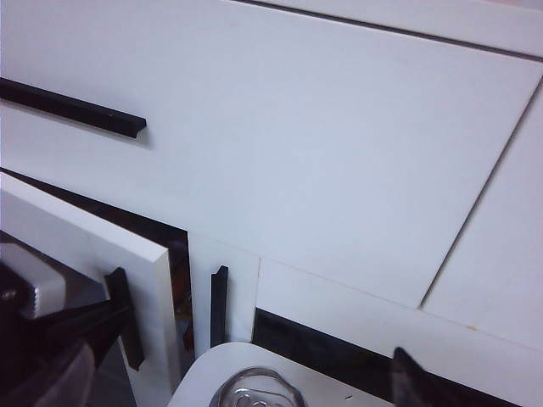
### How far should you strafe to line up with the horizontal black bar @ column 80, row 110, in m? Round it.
0.13 m left to line up with the horizontal black bar @ column 80, row 110.

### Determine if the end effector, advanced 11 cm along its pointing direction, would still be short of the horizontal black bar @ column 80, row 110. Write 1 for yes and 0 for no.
1

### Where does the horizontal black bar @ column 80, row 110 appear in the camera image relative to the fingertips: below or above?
In the camera image, the horizontal black bar @ column 80, row 110 is above the fingertips.

